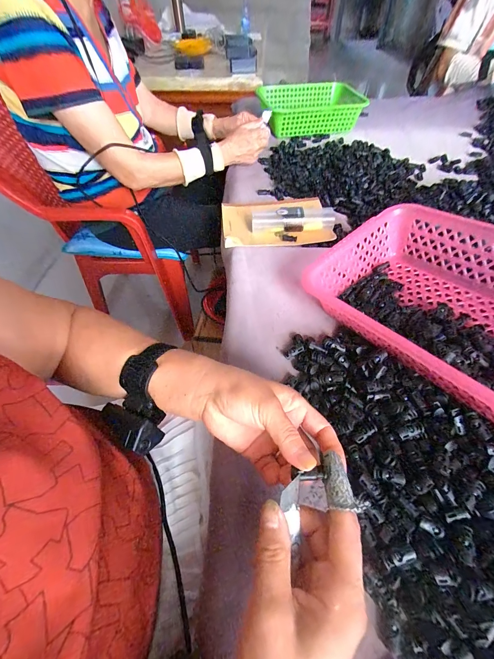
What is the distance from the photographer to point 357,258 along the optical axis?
411 millimetres

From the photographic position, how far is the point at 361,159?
0.640m

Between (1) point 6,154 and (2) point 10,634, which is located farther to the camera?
(1) point 6,154

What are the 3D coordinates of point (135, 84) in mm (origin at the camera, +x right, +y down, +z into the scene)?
(-286, -629, 717)

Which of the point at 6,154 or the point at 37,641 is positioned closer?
the point at 37,641

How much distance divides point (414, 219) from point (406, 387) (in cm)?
25.2

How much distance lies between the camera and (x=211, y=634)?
0.737 ft

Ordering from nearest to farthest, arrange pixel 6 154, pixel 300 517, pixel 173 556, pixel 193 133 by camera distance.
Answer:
1. pixel 300 517
2. pixel 173 556
3. pixel 6 154
4. pixel 193 133

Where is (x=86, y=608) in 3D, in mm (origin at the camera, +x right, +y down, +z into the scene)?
(-93, 162, 162)

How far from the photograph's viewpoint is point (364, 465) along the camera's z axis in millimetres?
278

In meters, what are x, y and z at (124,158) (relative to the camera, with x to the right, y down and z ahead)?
(-0.253, -0.352, 0.576)

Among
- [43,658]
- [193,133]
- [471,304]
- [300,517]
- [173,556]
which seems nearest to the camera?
[43,658]

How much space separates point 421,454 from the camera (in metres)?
0.267

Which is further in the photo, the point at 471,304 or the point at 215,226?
the point at 215,226

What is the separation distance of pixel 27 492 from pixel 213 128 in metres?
0.907

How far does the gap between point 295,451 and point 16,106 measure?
2.771ft

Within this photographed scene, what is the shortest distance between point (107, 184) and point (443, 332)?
734mm

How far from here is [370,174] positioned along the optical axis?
62.4cm

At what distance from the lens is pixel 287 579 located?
6.82 inches

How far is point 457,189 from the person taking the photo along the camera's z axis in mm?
501

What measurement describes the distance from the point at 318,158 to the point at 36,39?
575 millimetres

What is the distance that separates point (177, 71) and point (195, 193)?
125.4 centimetres

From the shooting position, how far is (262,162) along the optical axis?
735mm
